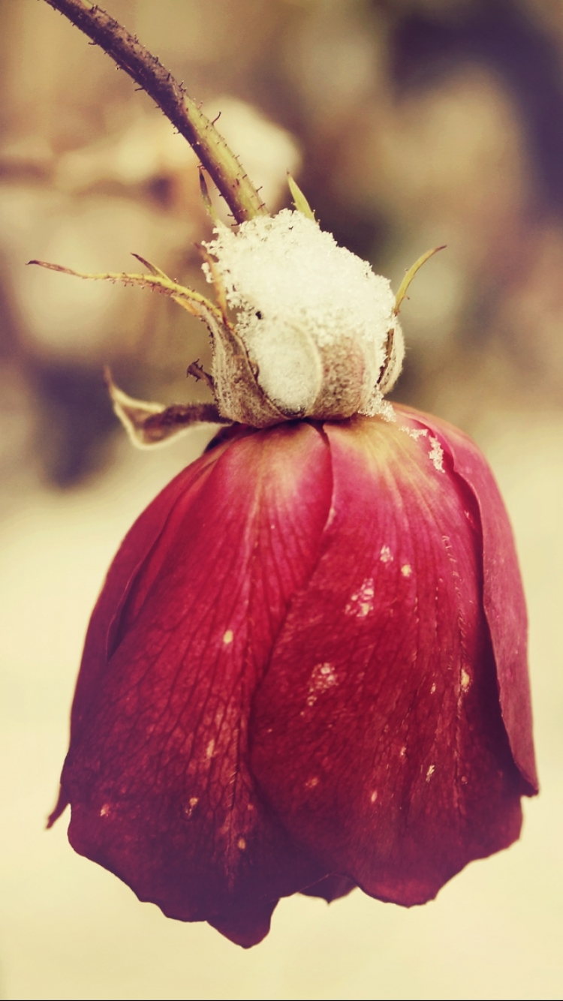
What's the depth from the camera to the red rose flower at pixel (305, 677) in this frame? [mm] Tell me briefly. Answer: About 72 millimetres from the camera.
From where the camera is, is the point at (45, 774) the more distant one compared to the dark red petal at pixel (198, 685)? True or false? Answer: True
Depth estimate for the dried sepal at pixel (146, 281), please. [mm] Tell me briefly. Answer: Approximately 79 millimetres.
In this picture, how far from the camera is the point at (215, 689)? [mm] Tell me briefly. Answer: 73 millimetres.
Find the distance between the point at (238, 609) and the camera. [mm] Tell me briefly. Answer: Depth: 74 millimetres.
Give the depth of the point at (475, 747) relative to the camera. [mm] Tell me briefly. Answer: Estimated at 80 millimetres.
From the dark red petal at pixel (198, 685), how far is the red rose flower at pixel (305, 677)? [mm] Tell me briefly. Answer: About 10 millimetres, straight-line.
